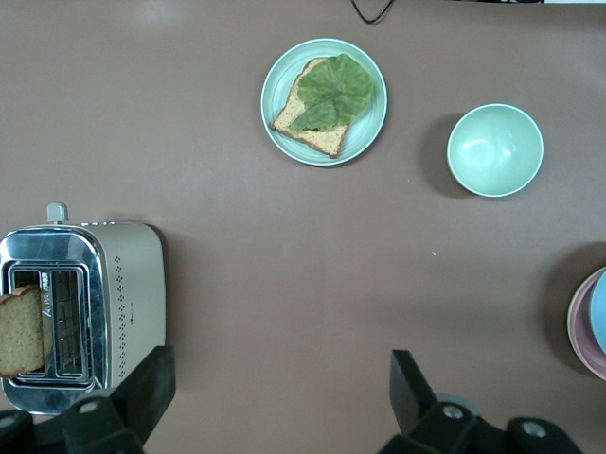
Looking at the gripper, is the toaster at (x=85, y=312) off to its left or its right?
Left
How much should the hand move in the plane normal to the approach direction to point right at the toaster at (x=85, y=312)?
27.6 centimetres left and 7.0 centimetres down
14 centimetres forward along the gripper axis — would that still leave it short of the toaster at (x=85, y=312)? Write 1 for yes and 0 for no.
1
